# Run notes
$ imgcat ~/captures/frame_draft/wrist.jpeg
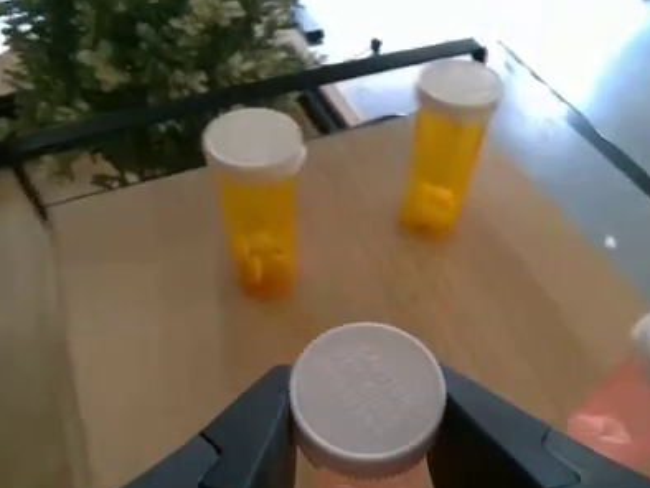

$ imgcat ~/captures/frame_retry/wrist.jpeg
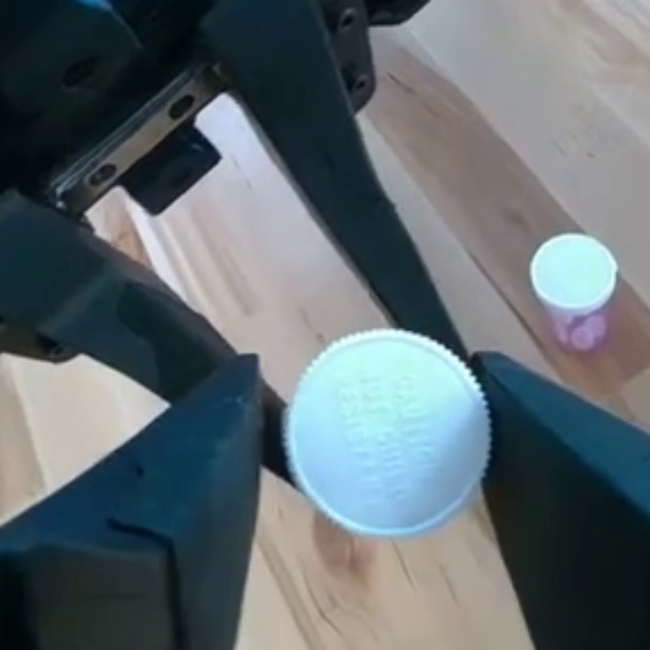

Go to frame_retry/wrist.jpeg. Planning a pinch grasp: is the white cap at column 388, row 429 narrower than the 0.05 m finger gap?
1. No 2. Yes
2

